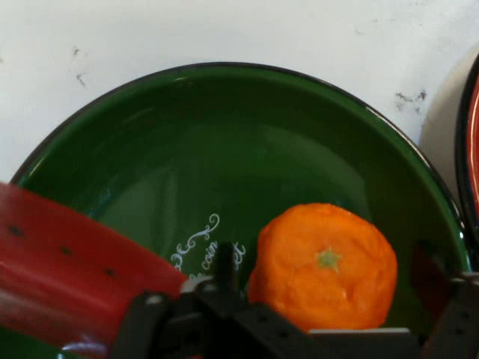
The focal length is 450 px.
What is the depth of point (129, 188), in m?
0.241
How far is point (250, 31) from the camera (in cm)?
26.9
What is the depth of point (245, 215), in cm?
23.3
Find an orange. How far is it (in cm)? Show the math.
Pixel: (325, 272)
Edges: (257, 253), (395, 284)
Size in the image = sqrt((395 - 257)^2 + (284 - 253)^2) = 141 px
True size ≈ 5.6 cm
Depth = focal length * true size / size in the image = 450 * 5.6 / 141 = 17.9 cm
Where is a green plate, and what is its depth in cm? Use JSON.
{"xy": [188, 156], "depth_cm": 24.4}
